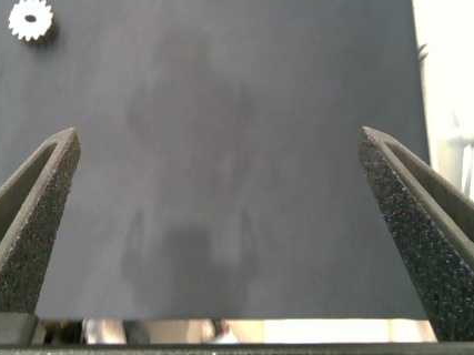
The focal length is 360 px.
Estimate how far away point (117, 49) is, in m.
0.374
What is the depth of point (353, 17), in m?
0.391
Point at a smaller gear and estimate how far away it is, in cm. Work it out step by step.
Pixel: (32, 23)
Edge pixels: (9, 21), (54, 21)
Size in the image = 54 − 9 = 45 px
Real size ≈ 4.4 cm
Depth = focal length × real size ÷ size in the image = 360 × 4.4 ÷ 45 = 35.2 cm
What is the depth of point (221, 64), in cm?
37.6
